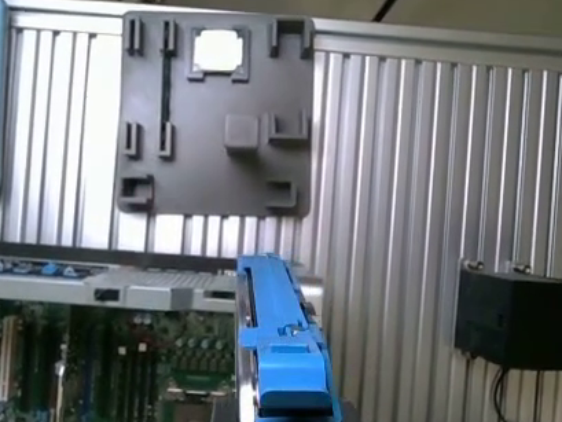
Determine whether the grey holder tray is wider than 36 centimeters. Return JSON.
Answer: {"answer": false}
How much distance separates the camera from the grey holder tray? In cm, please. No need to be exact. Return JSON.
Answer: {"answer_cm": 58}
